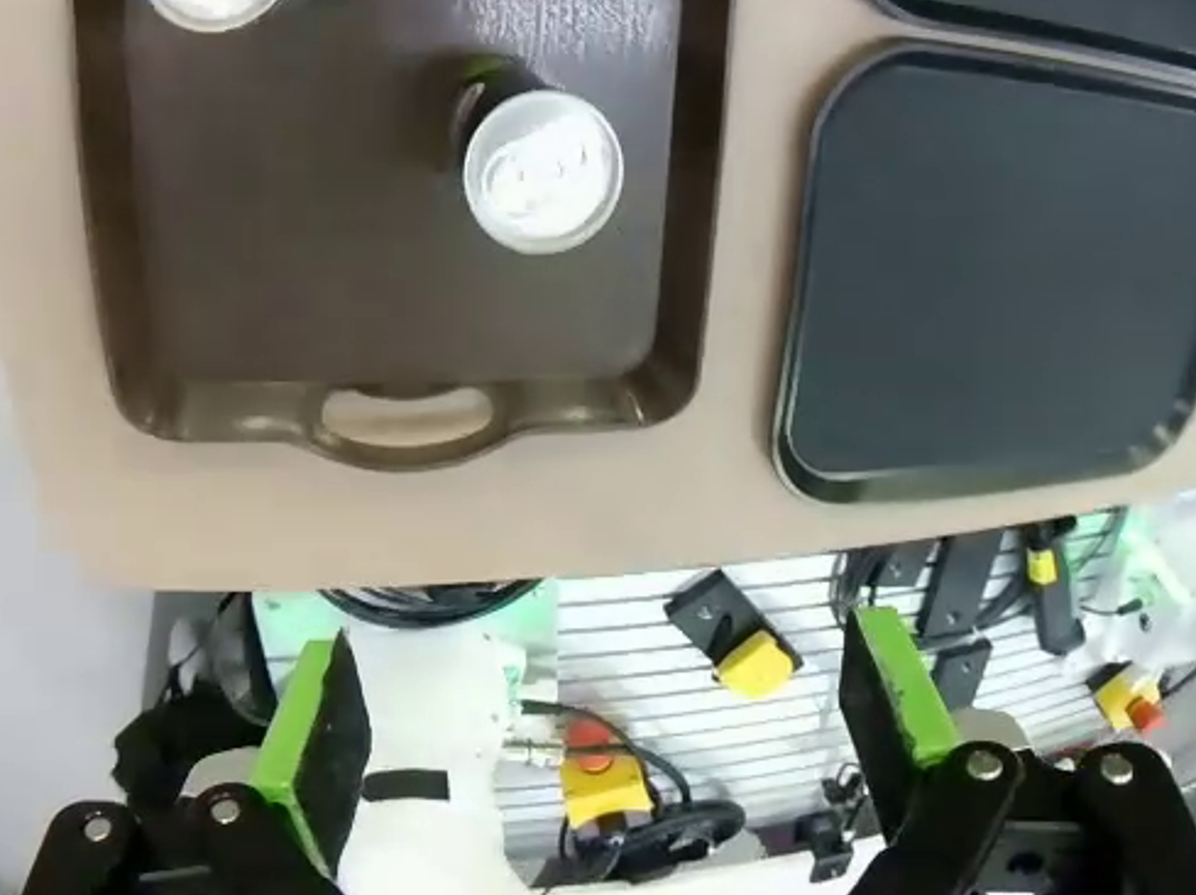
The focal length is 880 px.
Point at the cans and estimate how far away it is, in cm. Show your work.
Position in the image: (544, 172)
Edges: (490, 234), (570, 94)
Size in the image = √((570 - 490)² + (234 - 94)²) = 161 px
Physical size ≈ 5.2 cm
Distance = focal length × physical size / size in the image = 880 × 5.2 / 161 = 28.4 cm
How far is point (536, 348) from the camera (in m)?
0.44
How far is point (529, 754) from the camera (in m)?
0.74
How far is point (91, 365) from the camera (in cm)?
40.1
